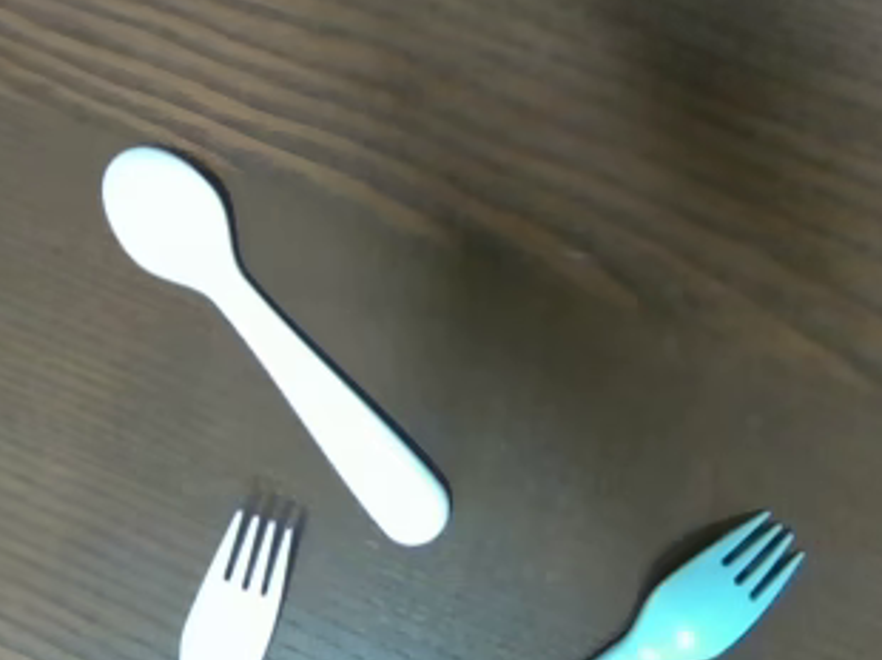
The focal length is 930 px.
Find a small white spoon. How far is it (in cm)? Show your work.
Pixel: (285, 374)
Opposite edges: (116, 156), (448, 519)
Apparent span = √((448 - 116)² + (519 - 156)²) = 492 px
Actual span ≈ 15.9 cm
Distance = focal length · actual span / apparent span = 930 · 15.9 / 492 = 30.1 cm
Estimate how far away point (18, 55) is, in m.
0.31
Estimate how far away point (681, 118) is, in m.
0.29
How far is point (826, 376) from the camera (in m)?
0.28
